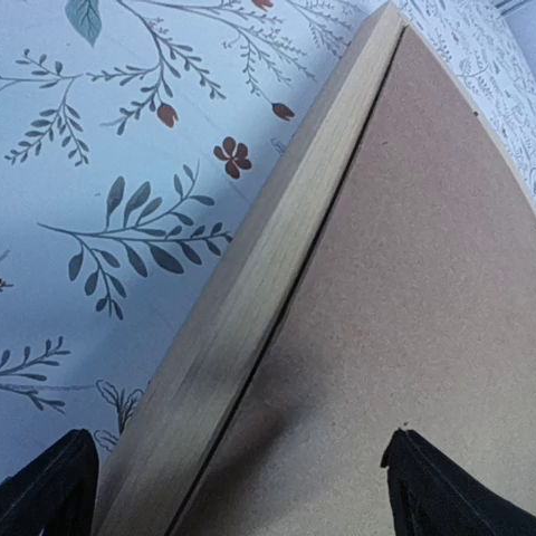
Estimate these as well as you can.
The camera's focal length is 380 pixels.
### Quick one: fingertip distance to the brown backing board located at 431,321? Measure in cm. Round it. Format: JSON
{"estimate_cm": 12}

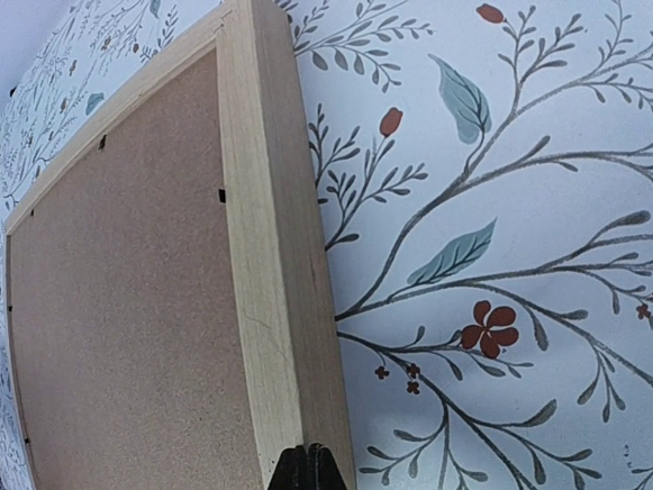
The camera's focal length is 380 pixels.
### Quick one: fingertip distance to the brown board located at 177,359? Measure in cm. Round it. Format: JSON
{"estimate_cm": 7}

